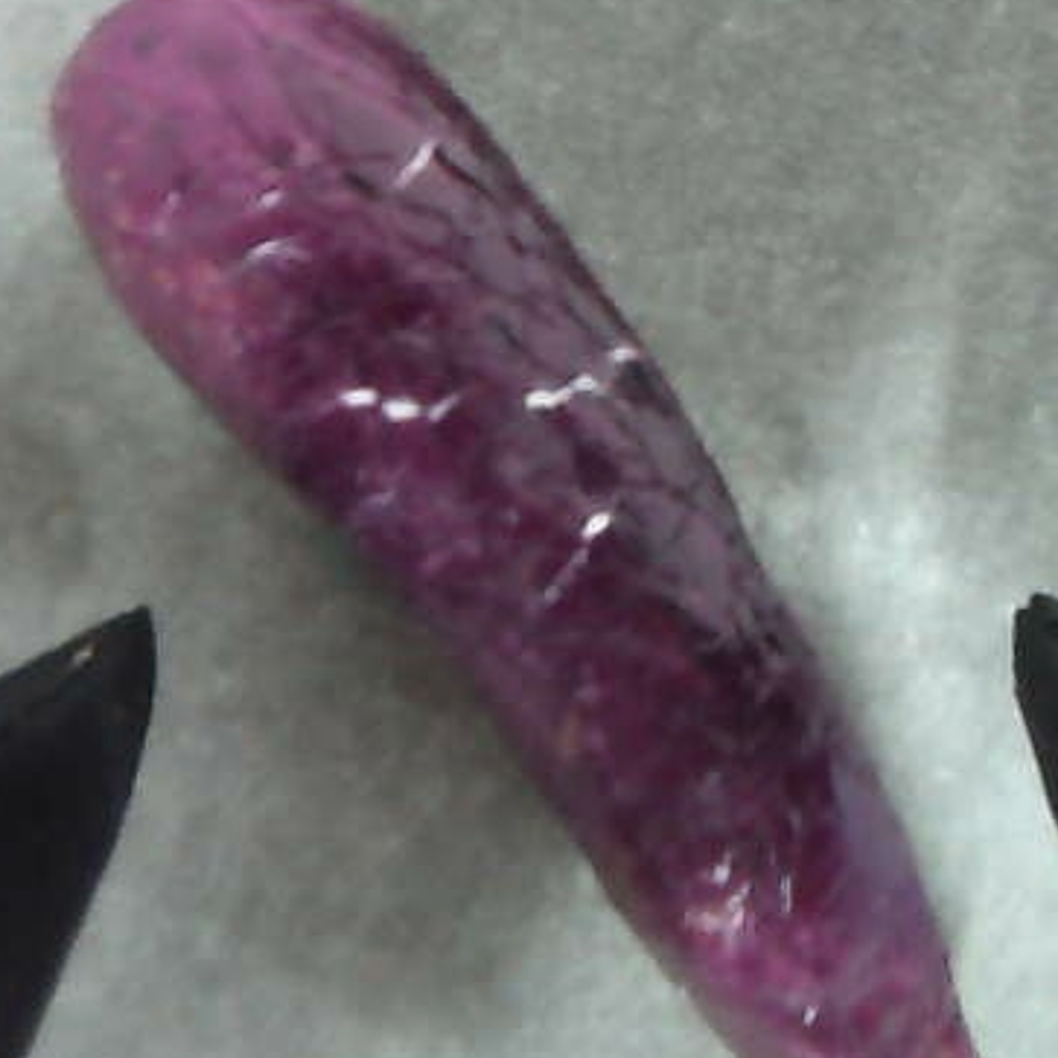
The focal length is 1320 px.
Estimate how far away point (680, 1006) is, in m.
0.164
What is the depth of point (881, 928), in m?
0.136
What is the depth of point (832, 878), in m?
0.134
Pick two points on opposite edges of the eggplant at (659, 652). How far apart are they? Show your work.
Actual size ≈ 13.8 cm
Endpoints: (125, 0), (966, 1026)
Apparent size = √((966 - 125)² + (1026 - 0)²) = 1327 px
